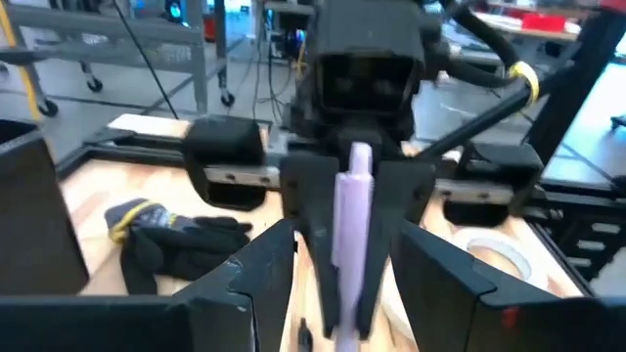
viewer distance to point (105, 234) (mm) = 390
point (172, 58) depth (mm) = 2115
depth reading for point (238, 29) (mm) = 3980
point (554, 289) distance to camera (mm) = 394
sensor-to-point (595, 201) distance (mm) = 544
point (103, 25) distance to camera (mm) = 2056
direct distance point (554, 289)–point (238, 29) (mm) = 4312
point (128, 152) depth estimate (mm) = 526
